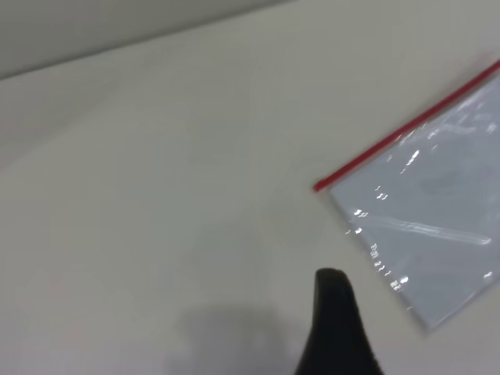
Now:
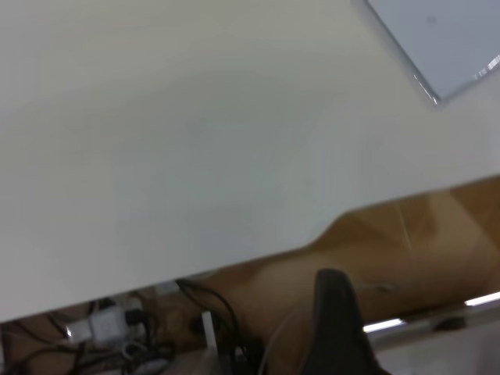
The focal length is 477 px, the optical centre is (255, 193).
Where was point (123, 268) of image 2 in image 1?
out of view
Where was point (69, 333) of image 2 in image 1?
out of view
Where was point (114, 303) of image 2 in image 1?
out of view
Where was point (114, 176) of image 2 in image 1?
out of view
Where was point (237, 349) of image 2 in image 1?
out of view
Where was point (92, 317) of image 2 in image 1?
out of view
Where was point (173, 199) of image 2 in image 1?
out of view
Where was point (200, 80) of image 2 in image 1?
[234, 316]
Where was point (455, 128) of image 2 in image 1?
[441, 351]
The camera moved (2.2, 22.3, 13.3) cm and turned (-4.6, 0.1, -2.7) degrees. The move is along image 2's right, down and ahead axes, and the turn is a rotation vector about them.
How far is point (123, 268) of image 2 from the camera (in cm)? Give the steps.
Same point in image 1: out of view, so can't triangulate
Depth: about 45.8 cm
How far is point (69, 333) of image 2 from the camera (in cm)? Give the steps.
Same point in image 1: out of view, so can't triangulate
Depth: about 140.8 cm
